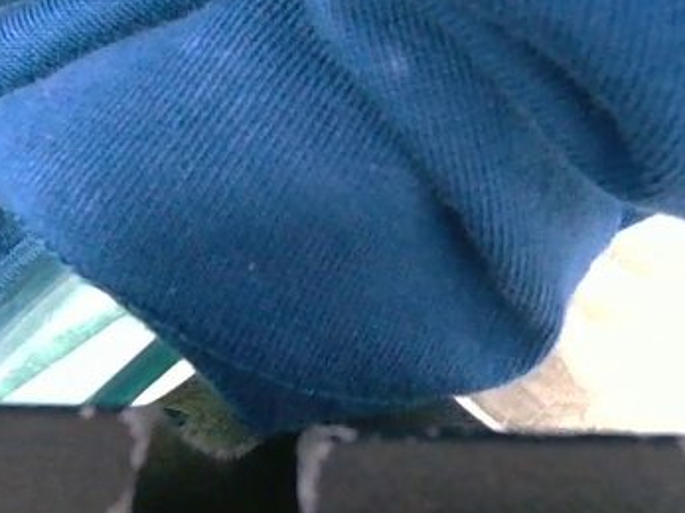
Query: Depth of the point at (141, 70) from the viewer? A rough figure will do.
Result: about 6 centimeters
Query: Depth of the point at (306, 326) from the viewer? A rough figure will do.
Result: about 6 centimeters
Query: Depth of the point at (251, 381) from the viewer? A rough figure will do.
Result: about 6 centimeters
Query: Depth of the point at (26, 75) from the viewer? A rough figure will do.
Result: about 8 centimeters
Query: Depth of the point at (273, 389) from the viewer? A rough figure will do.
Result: about 6 centimeters
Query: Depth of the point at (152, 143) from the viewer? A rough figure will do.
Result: about 6 centimeters
